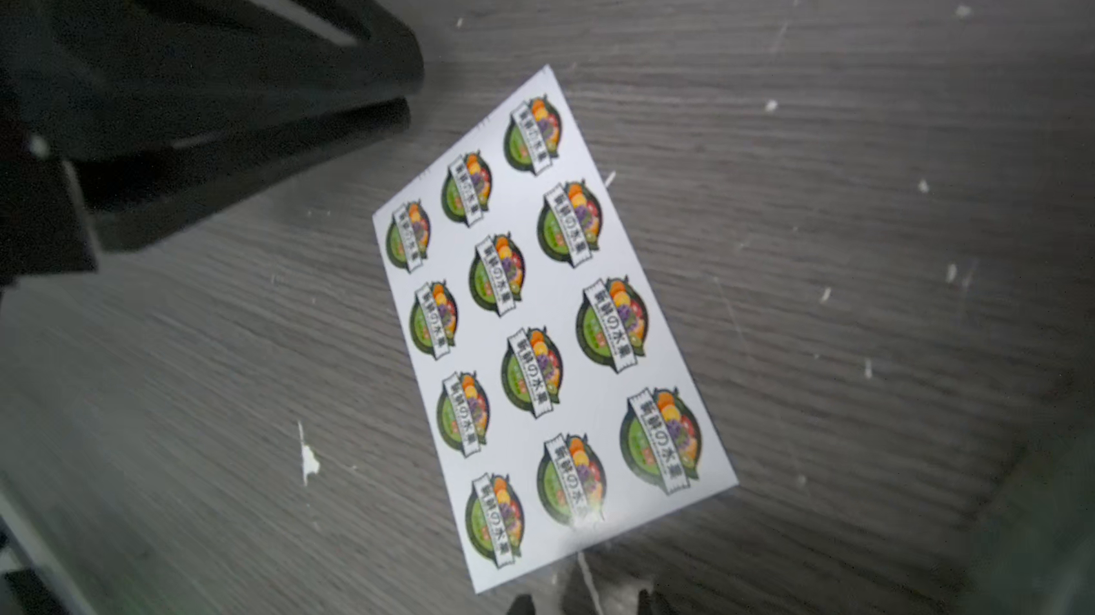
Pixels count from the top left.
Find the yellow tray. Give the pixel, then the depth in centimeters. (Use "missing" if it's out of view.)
missing
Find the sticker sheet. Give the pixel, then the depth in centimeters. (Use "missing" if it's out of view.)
<536, 323>, 11.5 centimetres
